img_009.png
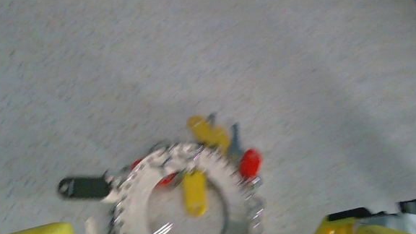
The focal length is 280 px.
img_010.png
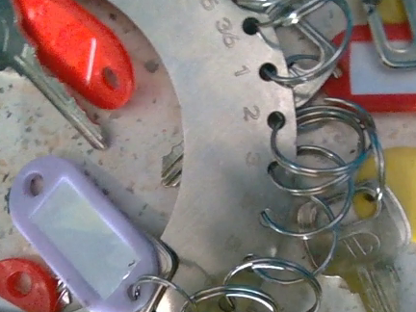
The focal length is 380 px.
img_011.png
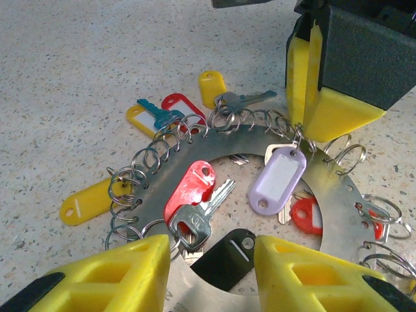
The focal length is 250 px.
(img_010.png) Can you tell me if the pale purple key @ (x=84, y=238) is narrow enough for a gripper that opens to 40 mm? yep
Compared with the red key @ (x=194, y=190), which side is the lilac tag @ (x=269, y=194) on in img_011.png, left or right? right
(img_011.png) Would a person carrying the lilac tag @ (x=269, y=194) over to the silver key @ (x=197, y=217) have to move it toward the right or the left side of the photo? left
